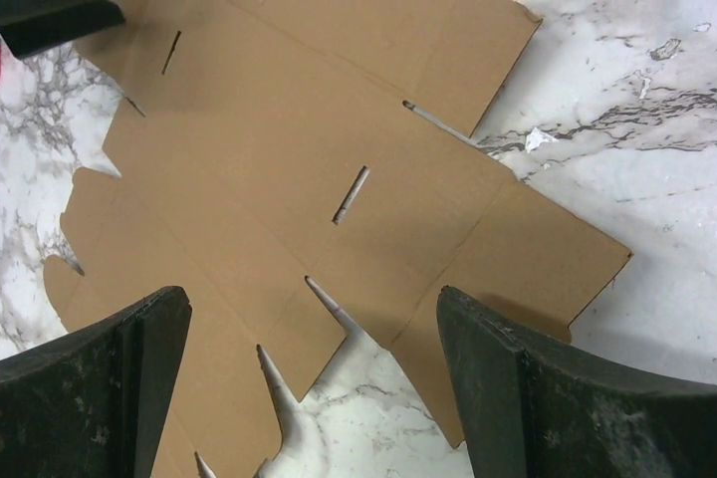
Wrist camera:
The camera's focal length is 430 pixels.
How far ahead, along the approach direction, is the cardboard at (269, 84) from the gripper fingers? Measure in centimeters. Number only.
13.2
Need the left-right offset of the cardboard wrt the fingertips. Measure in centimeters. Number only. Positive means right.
-2.5
